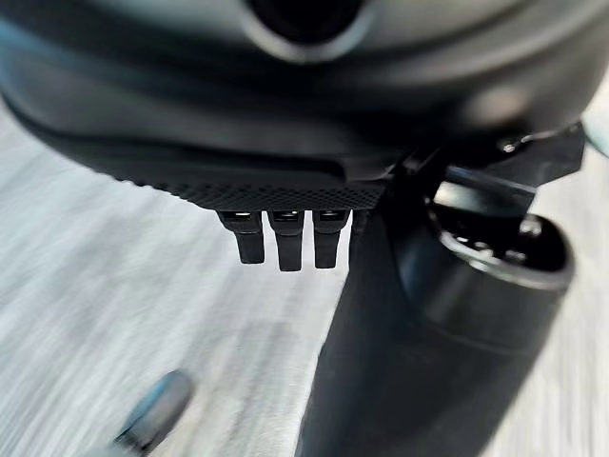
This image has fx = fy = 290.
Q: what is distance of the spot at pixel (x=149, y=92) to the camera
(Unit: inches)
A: 2 in
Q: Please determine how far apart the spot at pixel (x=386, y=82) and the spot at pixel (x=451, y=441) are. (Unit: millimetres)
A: 75 mm
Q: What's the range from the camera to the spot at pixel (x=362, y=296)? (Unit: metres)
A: 0.06 m
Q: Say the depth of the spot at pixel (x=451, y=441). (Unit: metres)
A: 0.06 m
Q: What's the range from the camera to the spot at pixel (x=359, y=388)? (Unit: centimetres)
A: 6 cm
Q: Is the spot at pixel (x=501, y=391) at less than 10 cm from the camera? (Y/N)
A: Y
